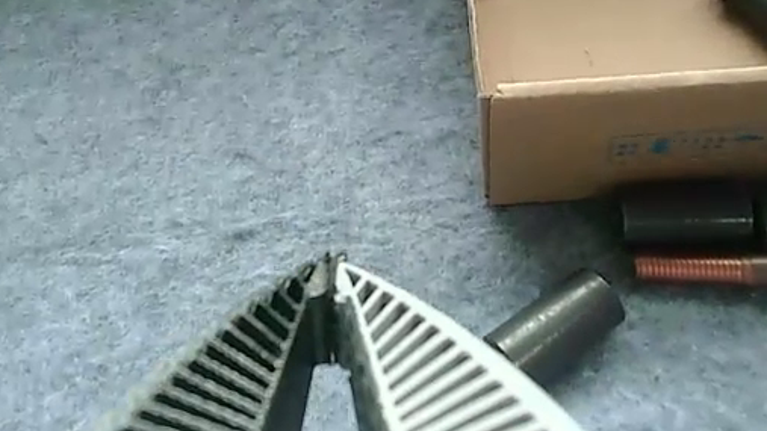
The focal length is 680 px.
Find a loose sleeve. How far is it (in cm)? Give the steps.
Location: (552, 324)
Opposite edges: (539, 300), (580, 356)
Size in pixels = sqrt((580 - 539)**2 + (356 - 300)**2) = 69 px
True size ~ 1.7 cm
Depth = focal length * true size / size in pixels = 680 * 1.7 / 69 = 16.8 cm
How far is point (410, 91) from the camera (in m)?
0.253
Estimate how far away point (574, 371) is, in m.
0.184
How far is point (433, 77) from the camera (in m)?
0.255
